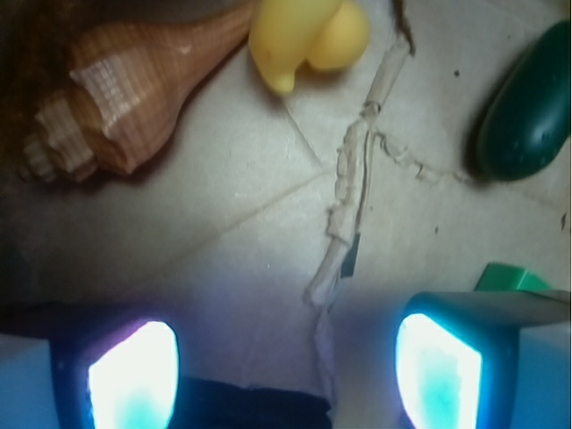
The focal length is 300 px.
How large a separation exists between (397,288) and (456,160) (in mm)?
48

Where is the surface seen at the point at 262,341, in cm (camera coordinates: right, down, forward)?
(-0.3, 4.1, 9.7)

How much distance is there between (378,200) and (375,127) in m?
0.025

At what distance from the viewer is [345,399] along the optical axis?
9.8 cm

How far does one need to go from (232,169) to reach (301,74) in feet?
0.128

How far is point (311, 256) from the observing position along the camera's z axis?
97 millimetres

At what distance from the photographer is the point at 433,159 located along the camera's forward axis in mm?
98

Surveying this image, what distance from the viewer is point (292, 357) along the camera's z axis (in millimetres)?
97

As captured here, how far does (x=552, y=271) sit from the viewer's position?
0.099 meters

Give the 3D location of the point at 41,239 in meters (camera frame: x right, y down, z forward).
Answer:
(-0.078, 0.007, 0.095)

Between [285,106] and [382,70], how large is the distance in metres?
0.036

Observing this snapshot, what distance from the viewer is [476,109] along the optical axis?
99 mm

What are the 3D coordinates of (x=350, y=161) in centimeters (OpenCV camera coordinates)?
(2.6, -1.9, 9.7)

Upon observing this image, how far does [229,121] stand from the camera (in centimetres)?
9.6

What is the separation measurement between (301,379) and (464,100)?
0.365 feet

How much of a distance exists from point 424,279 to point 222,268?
0.068 meters

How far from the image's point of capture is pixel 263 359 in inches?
3.82

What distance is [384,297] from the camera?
3.85 inches
